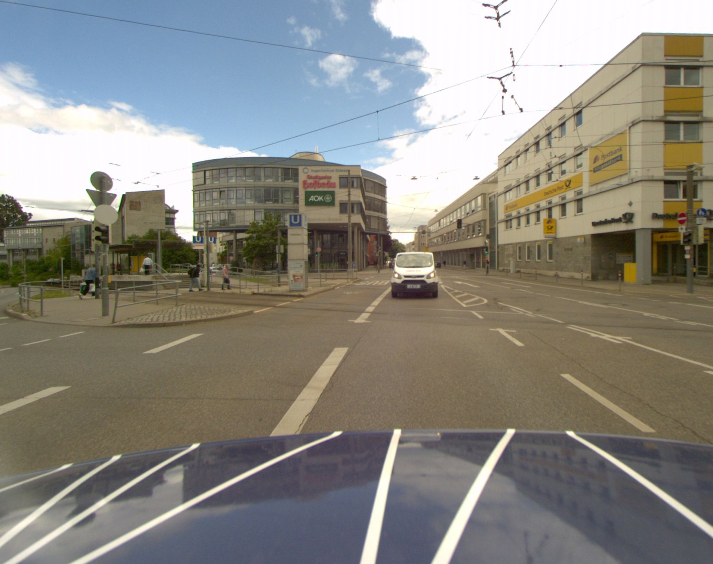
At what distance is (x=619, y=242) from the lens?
22.4 m

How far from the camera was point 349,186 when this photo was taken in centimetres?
4224

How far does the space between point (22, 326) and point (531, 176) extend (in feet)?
120

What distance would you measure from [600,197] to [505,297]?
47.6 ft

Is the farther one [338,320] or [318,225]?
[318,225]

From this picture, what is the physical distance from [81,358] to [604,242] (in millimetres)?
28381

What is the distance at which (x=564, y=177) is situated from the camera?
26.2 metres

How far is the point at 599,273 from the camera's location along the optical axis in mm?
22701

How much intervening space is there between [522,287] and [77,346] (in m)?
20.0

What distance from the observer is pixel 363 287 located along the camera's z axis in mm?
20953

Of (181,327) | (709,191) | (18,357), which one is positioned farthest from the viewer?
(709,191)

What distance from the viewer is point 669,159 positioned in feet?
56.7

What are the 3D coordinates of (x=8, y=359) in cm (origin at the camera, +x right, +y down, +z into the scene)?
(-628, 138, 714)

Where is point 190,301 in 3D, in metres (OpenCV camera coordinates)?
(-6.98, 0.80, 15.65)

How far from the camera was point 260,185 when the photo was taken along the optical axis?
53815 millimetres

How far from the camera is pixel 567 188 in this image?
83.6ft

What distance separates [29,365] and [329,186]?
136 feet

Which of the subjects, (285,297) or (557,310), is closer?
(557,310)

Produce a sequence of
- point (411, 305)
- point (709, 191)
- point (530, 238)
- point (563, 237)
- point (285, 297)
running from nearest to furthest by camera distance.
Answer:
point (411, 305) < point (285, 297) < point (709, 191) < point (563, 237) < point (530, 238)

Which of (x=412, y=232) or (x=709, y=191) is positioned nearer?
(x=709, y=191)

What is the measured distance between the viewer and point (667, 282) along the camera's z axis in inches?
754

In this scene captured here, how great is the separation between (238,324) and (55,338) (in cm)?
397

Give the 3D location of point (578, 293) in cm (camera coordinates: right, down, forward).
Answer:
(1107, 60, 1550)
